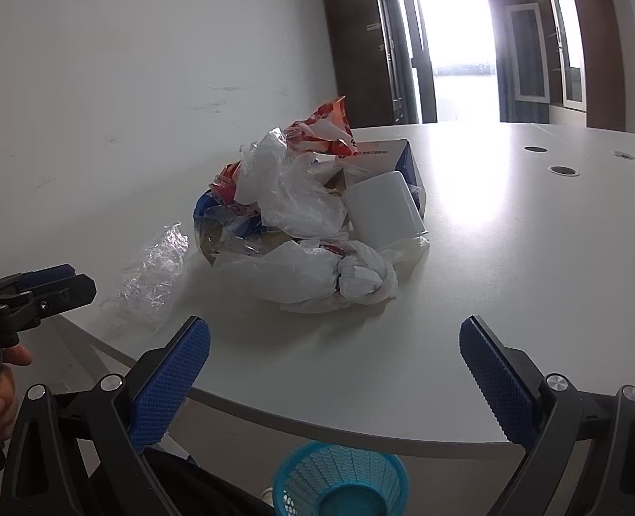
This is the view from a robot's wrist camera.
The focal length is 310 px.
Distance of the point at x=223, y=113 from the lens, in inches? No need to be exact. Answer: Close to 45 inches.
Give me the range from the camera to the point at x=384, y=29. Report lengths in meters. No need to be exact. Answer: I'd say 1.88 meters.
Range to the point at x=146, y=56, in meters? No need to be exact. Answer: The depth is 0.74 meters.
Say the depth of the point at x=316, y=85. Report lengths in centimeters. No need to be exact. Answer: The camera is 191 centimeters from the point at x=316, y=85.
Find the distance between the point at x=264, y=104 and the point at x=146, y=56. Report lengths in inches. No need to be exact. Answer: Estimated: 29 inches.
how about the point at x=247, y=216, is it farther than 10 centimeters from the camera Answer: Yes
